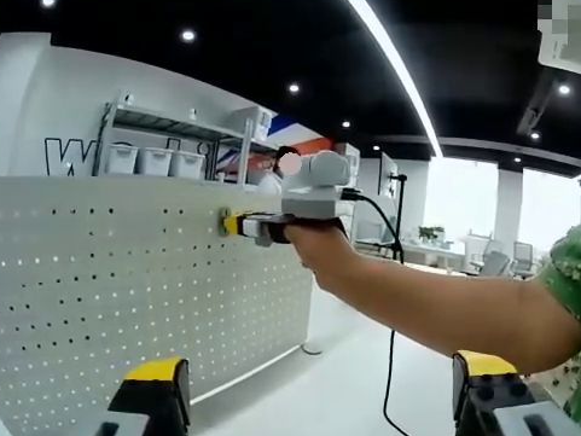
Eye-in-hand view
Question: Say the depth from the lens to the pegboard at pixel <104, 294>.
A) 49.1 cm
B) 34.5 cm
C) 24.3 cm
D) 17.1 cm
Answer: C

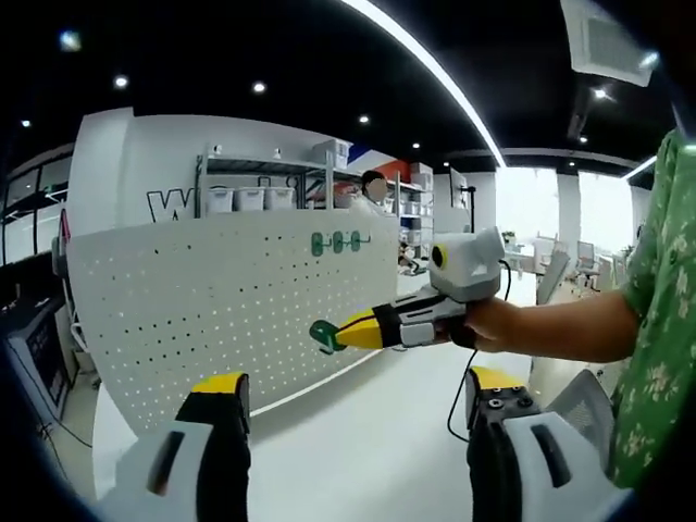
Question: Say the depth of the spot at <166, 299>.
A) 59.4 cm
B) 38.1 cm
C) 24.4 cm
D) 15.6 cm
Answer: C

